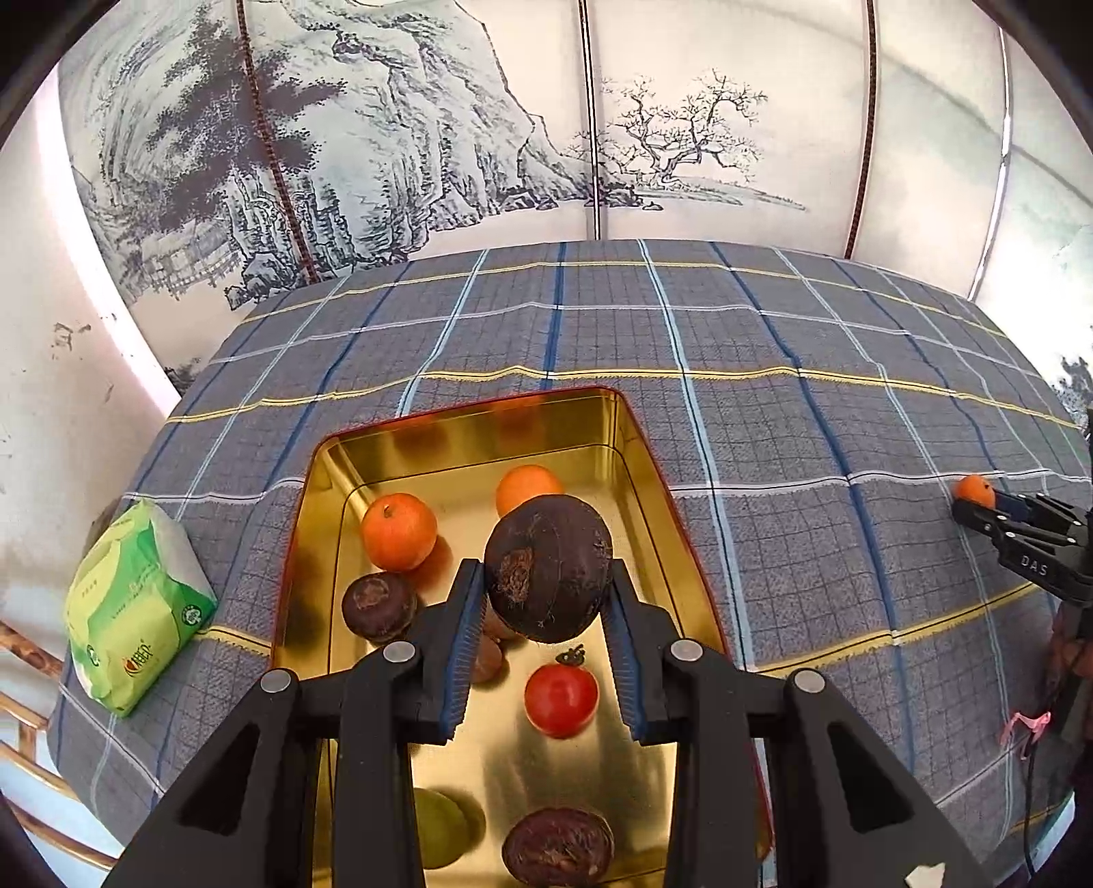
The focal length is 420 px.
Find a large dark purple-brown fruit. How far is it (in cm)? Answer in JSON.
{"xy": [548, 553], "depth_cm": 9.8}
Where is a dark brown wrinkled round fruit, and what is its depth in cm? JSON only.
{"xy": [377, 602], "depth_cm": 17.7}
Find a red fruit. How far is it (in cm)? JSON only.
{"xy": [559, 692], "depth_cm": 14.3}
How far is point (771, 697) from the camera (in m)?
0.061
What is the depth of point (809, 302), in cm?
38.2
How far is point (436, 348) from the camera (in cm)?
35.6
